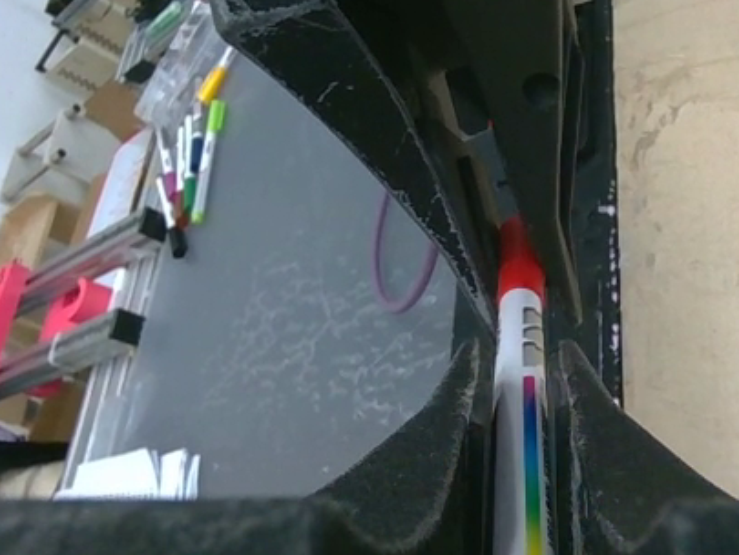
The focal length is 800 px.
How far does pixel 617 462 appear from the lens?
8.6 cm

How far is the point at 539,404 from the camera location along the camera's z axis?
5.31 inches

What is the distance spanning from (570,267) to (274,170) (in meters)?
0.541

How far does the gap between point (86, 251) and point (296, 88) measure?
0.798 metres

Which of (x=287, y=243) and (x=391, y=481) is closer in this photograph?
(x=391, y=481)

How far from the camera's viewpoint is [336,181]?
0.629 meters

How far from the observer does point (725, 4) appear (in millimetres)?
405

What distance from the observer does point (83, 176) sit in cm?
257.5

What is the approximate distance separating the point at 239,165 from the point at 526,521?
2.258 feet

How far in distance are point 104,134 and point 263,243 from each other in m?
2.091

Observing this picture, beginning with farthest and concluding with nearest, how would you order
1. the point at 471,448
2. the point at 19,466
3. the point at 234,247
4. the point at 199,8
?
the point at 19,466, the point at 199,8, the point at 234,247, the point at 471,448

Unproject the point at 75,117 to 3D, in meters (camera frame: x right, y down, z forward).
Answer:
(-0.865, -0.483, 2.606)

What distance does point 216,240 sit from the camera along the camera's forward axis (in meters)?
0.746

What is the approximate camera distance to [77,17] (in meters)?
1.707

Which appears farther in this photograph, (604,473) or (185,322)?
(185,322)

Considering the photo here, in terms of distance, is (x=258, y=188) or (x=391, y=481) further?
(x=258, y=188)

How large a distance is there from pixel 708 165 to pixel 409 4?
27.6 cm

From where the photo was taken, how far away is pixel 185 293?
2.463ft

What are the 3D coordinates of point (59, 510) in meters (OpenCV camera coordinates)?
(-0.013, 0.010, 0.038)

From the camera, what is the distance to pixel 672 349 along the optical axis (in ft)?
1.169

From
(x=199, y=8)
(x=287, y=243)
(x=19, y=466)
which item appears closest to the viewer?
(x=287, y=243)

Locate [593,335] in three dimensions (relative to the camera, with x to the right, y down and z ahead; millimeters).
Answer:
(114, 30, 393)
